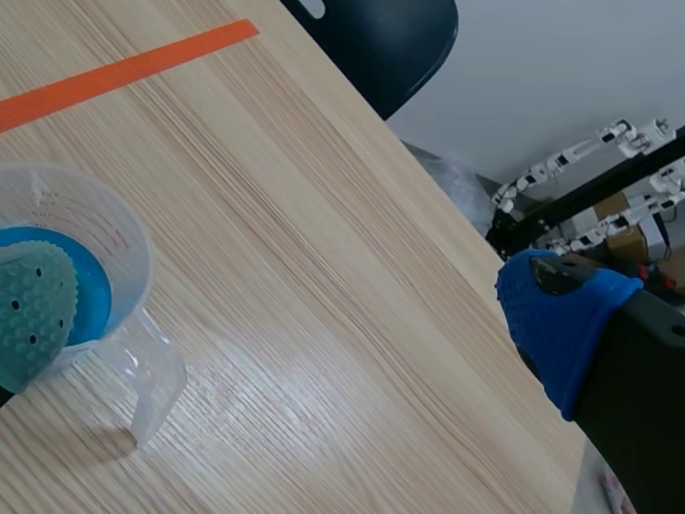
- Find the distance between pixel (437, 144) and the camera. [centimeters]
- ~166.7 centimeters
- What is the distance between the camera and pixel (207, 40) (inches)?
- ~17.8 inches
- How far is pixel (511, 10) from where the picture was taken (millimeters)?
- ~1239 millimeters
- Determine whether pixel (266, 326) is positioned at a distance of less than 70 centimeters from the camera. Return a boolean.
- True
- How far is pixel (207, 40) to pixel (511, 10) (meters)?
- ~1.024 meters
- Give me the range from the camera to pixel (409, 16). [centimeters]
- ~62.1 centimeters
